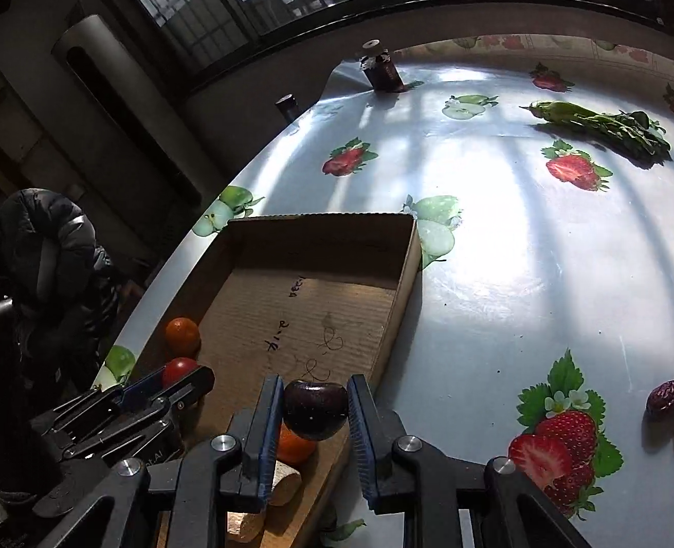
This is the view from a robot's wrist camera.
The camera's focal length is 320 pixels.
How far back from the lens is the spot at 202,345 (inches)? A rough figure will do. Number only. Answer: 10
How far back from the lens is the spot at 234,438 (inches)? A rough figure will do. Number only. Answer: 3
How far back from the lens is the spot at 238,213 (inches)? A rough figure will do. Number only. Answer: 15
